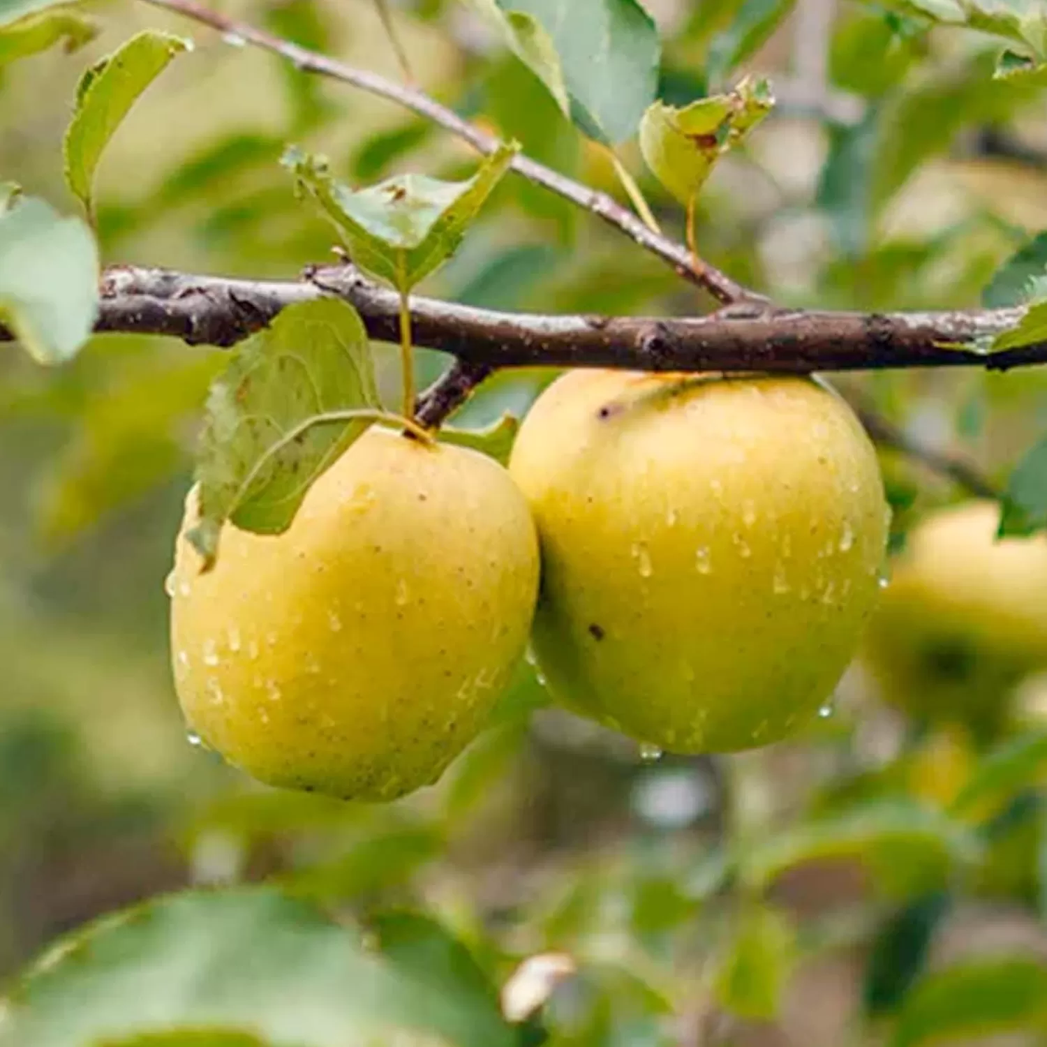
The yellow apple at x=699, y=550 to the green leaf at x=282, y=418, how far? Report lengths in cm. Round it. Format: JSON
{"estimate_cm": 9}
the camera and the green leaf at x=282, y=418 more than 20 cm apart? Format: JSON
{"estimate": true}
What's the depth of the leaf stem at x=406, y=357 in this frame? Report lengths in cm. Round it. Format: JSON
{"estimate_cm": 54}
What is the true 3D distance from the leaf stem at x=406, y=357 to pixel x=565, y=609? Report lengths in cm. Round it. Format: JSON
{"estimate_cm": 7}
